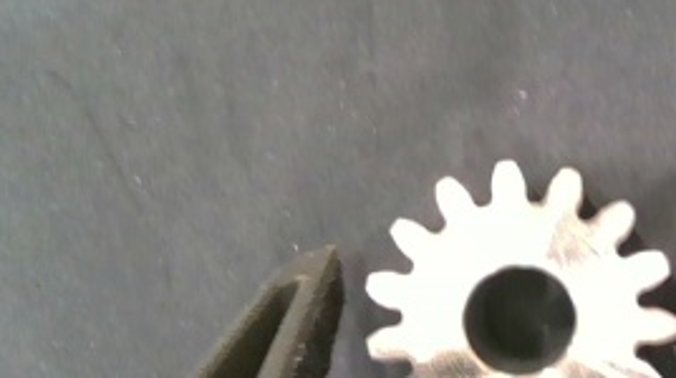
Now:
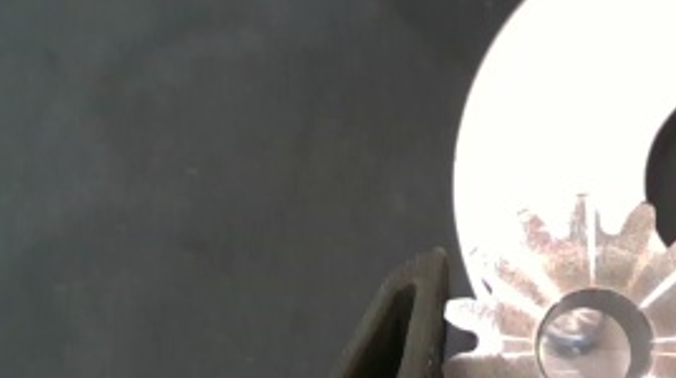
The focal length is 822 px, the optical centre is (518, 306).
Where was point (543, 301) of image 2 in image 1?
moved
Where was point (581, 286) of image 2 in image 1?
moved
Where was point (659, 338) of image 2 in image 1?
moved
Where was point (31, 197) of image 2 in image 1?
out of view
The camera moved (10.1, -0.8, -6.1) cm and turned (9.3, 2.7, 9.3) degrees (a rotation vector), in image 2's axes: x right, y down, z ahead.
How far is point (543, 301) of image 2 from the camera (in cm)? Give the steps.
Same point in image 1: it moved, so can't triangulate
Depth by eye ≈ 11.0 cm
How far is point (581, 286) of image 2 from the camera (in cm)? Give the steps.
Same point in image 1: it moved, so can't triangulate
Depth by eye ≈ 11.0 cm
